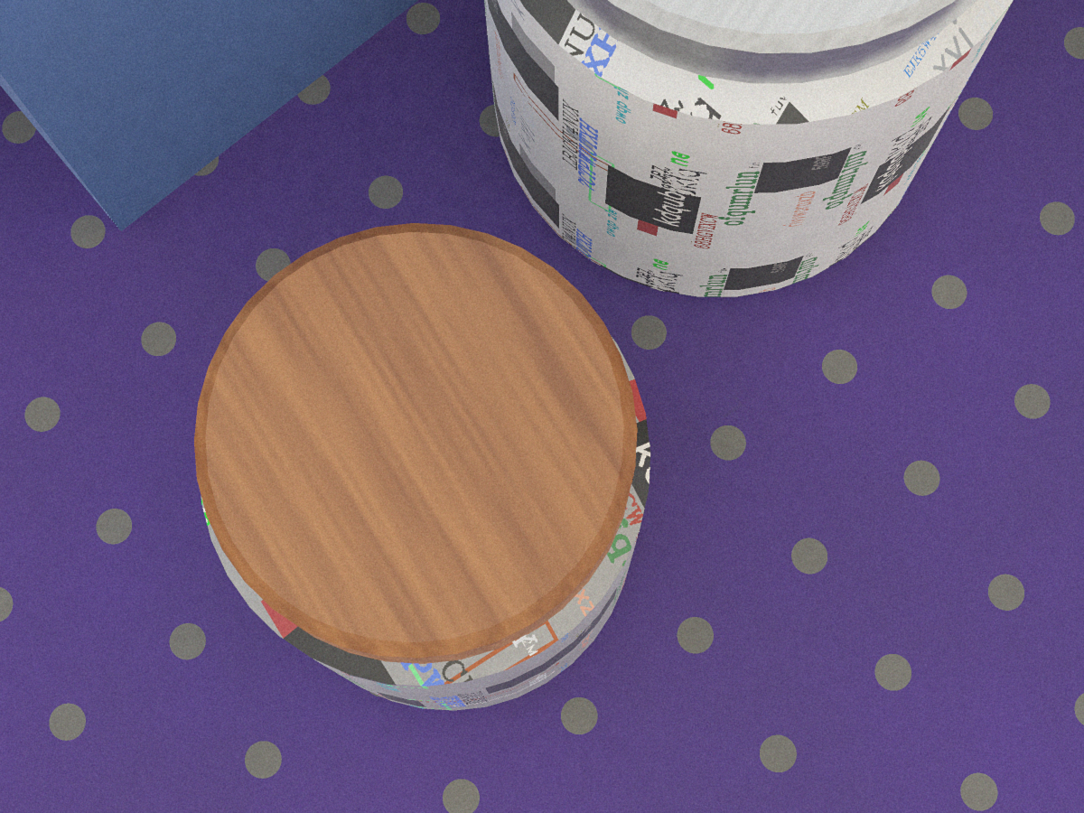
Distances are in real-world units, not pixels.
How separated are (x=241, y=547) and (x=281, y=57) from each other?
0.435ft

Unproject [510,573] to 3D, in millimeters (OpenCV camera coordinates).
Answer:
(-4, 23, 261)

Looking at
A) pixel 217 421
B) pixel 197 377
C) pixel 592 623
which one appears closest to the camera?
pixel 217 421

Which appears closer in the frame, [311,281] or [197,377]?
[311,281]

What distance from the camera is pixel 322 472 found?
0.866ft

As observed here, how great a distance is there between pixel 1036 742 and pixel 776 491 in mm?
68

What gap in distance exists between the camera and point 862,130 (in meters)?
0.28

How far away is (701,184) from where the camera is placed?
0.987ft

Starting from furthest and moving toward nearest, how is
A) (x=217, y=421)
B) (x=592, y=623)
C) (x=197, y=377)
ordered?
(x=197, y=377), (x=592, y=623), (x=217, y=421)

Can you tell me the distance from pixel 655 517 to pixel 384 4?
11.7 cm

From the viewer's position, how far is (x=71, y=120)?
0.32 metres

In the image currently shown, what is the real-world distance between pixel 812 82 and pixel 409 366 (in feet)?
0.23

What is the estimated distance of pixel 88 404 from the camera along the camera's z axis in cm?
36.7

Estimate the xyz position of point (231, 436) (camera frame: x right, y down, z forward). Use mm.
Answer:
(-44, 4, 265)

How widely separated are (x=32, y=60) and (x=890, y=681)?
0.629 feet

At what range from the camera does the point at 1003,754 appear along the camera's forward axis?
351 millimetres

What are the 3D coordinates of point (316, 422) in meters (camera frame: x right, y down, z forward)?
(-0.032, 0.002, 0.266)

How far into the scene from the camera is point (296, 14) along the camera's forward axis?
35.0cm

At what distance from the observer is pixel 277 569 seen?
0.26 meters

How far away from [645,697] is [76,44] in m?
0.16

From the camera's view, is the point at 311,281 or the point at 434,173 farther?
the point at 434,173

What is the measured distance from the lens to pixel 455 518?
262mm
